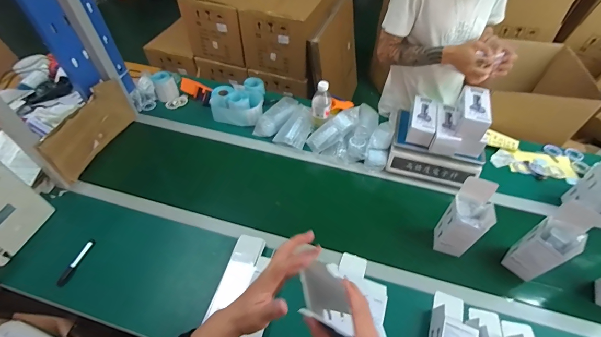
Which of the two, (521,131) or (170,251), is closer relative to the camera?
(170,251)

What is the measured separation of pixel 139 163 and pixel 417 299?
3.470 feet

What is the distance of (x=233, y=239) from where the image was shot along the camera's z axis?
2.840 ft

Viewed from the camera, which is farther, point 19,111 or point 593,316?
point 19,111

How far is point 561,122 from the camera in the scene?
1140mm

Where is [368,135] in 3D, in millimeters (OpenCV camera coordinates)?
(234, -115, 1053)

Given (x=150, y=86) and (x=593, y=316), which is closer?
(x=593, y=316)

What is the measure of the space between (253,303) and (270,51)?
5.207ft

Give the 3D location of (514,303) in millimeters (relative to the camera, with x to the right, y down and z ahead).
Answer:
(536, 340, 764)

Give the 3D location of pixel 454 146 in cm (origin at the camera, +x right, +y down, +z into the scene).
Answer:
(46.3, -6.5, 91.3)

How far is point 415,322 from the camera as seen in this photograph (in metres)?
0.741

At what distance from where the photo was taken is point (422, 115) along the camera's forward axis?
96.2cm

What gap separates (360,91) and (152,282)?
91.42 inches

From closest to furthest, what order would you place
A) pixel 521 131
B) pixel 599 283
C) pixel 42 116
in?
pixel 599 283 < pixel 42 116 < pixel 521 131

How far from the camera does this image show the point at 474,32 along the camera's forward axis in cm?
99.4

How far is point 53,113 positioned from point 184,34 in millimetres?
1065

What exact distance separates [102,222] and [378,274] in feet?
2.663

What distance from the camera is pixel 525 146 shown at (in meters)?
1.130

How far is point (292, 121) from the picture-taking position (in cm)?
115.3

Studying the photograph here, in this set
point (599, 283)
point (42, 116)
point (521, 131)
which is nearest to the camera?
point (599, 283)

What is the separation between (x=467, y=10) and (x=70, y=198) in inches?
54.29

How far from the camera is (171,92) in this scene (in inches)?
50.46

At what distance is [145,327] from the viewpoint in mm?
785
